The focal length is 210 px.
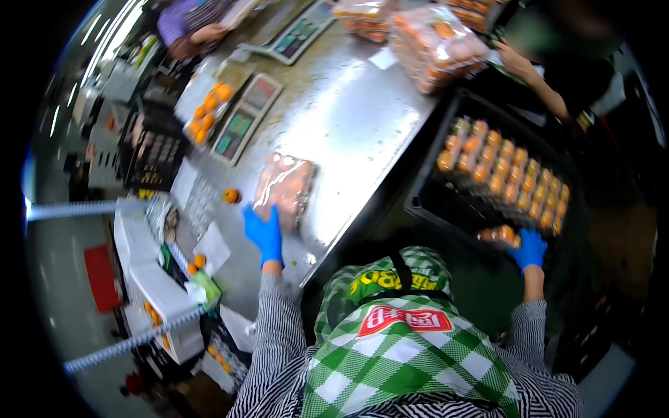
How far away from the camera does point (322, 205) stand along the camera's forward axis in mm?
591

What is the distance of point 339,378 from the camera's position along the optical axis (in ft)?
0.525

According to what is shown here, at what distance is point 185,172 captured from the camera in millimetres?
758

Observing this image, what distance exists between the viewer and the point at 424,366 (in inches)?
4.87

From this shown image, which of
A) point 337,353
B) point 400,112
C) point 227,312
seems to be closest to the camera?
point 337,353

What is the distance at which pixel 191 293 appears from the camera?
0.635 meters

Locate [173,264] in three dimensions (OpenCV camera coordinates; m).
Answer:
(-0.865, 0.260, 0.762)

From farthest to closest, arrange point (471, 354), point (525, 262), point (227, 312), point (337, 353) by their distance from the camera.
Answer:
1. point (227, 312)
2. point (525, 262)
3. point (337, 353)
4. point (471, 354)

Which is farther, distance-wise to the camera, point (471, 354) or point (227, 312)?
point (227, 312)

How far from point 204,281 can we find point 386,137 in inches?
33.25

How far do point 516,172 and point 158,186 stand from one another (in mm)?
1538

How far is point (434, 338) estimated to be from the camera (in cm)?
18.6

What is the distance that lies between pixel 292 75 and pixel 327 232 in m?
0.548

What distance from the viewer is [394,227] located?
1.743 meters

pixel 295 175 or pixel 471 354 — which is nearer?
pixel 471 354

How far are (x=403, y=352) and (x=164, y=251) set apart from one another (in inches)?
46.40

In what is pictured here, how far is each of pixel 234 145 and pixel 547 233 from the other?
1020 mm

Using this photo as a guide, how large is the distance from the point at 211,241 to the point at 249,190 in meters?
0.281

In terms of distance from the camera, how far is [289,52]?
58.5 centimetres

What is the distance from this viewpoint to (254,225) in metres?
0.493

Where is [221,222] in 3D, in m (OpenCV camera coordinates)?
(-0.477, 0.042, 0.694)

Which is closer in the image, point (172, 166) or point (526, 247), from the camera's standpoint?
point (526, 247)

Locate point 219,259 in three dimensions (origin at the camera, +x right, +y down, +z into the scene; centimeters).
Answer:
(-50.2, 18.6, 70.0)
